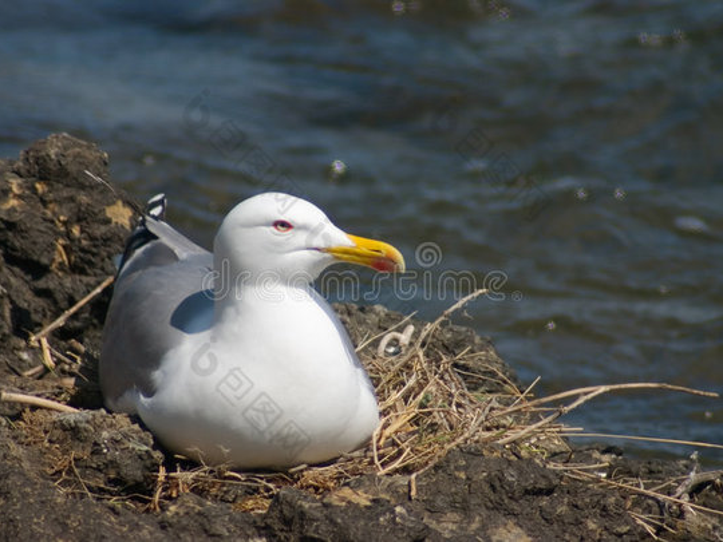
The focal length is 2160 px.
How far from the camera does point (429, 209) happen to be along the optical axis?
874 inches

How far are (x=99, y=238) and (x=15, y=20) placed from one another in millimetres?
15955

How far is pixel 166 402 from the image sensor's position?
30.3 feet

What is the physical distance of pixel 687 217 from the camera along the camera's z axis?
874 inches

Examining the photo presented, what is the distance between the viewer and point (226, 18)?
28.7 m

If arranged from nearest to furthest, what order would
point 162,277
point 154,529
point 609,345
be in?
1. point 154,529
2. point 162,277
3. point 609,345

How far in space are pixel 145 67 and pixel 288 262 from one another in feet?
56.8

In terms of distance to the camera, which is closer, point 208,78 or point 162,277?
point 162,277

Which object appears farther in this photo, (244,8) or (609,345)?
(244,8)

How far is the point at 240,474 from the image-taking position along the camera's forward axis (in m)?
9.46

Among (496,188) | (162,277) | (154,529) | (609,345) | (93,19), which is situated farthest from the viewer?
(93,19)

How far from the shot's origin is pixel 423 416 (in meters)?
10.7

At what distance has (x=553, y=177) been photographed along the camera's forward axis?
2331 cm

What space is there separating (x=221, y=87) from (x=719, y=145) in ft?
19.5

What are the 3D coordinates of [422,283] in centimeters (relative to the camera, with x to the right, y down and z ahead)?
(54, 11, 1933)

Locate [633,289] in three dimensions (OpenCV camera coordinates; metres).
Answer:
(2.55, 0.18, 20.30)

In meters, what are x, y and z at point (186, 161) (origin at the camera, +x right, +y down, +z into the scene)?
(-1.83, -1.15, 22.67)

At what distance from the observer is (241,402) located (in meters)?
9.03

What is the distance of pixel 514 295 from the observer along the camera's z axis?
20031 millimetres

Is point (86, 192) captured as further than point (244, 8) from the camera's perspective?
No

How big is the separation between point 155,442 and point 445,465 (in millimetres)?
1301

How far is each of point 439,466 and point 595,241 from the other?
12.5 metres

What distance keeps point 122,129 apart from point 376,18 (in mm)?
6819
